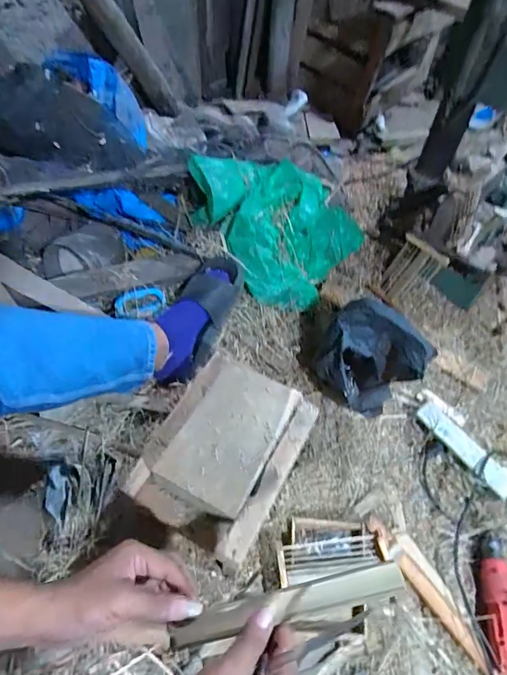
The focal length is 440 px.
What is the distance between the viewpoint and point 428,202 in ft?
3.306

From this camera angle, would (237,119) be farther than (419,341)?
Yes

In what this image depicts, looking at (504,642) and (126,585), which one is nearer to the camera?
(126,585)

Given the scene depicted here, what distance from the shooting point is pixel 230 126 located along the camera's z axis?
1.274 m

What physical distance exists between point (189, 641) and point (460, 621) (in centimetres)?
48.5

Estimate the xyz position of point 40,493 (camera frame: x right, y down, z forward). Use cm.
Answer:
(-35.8, 26.2, 73.4)

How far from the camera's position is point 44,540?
2.282ft

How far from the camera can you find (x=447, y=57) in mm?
1643

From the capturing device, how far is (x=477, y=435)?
2.809 ft

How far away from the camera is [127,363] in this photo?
2.378ft

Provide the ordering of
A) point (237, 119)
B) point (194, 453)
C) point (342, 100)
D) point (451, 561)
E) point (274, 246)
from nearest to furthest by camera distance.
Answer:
1. point (194, 453)
2. point (451, 561)
3. point (274, 246)
4. point (237, 119)
5. point (342, 100)

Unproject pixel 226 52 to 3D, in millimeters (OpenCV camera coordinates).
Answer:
(-110, -1152, 1763)

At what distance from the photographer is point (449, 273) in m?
0.934

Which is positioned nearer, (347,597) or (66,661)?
(347,597)

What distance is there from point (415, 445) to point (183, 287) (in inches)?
22.07

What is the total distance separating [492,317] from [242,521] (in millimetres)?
766

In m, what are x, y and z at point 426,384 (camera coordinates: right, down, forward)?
(0.357, 0.097, 0.902)

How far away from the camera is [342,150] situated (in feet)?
4.758

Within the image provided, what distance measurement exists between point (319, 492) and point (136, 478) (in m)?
0.324

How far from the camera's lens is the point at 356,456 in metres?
0.807

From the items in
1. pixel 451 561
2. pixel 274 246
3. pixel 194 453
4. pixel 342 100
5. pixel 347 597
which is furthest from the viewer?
pixel 342 100

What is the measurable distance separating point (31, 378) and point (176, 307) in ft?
1.119

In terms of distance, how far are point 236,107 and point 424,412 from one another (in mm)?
1160
